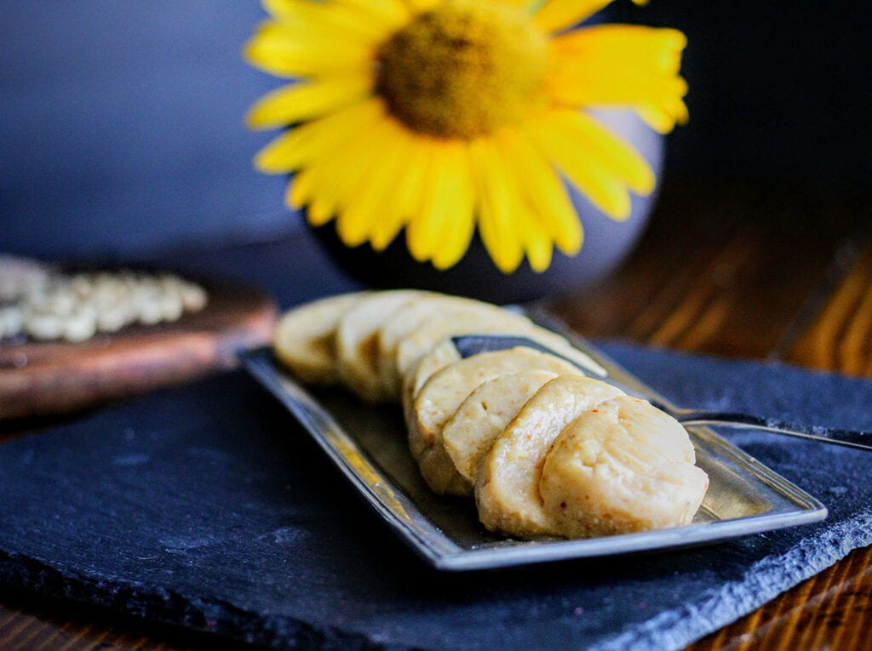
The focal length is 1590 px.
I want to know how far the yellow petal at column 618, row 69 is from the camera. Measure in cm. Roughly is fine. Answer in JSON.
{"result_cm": 49}

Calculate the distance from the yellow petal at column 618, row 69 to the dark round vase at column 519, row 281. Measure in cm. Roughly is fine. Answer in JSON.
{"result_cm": 8}

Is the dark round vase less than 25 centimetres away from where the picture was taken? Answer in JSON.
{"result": false}

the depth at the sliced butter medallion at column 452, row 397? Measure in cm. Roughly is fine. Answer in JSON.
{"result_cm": 39}

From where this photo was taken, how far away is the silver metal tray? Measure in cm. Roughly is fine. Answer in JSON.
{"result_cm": 37}

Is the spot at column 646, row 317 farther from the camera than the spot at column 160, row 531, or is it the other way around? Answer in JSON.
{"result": "spot at column 646, row 317"}

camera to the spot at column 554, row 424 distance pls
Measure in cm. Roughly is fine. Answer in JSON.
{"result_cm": 36}

